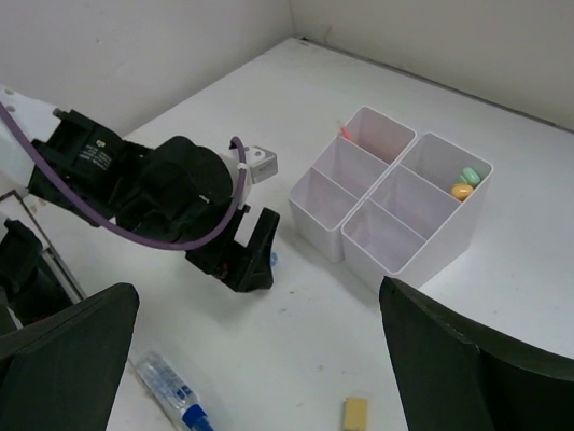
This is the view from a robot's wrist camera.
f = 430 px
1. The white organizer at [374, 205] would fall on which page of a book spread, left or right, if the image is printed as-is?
right
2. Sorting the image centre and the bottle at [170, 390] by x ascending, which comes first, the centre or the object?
the object
